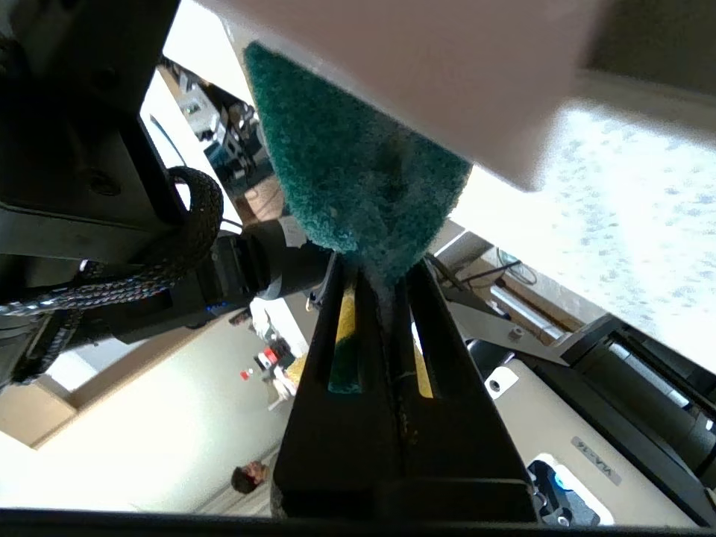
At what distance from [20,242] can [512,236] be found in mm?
210

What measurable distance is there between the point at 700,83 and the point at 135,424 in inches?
157.69

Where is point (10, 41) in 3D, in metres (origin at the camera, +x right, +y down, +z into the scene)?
(-0.093, -0.060, 0.121)

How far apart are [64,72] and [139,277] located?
2.22 inches

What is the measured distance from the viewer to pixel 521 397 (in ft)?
1.25

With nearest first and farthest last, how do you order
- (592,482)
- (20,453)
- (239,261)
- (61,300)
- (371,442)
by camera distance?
1. (371,442)
2. (61,300)
3. (592,482)
4. (239,261)
5. (20,453)

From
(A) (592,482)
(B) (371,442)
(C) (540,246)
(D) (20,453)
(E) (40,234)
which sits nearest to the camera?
(B) (371,442)

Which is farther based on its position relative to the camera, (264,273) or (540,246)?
(264,273)

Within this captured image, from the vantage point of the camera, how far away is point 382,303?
0.10m

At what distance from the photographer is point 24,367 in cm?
18.9

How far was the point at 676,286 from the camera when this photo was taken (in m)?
0.18

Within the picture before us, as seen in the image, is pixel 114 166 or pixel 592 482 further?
pixel 592 482

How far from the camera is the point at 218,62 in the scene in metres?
0.46

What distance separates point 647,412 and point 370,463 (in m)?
0.43

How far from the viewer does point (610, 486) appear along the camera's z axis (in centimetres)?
34.2

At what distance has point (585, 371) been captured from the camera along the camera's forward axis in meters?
0.44

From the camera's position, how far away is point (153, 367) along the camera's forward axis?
3.44 metres

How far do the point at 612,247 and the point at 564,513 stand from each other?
234 mm

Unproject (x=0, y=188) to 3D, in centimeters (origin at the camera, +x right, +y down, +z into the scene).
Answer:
(-7.7, -1.7, 9.8)

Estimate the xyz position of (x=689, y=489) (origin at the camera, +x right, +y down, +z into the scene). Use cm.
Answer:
(23.9, 16.0, 35.7)

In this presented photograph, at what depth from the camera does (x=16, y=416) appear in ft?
10.19

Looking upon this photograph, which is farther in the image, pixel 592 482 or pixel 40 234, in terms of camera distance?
pixel 592 482

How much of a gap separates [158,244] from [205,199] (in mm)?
19
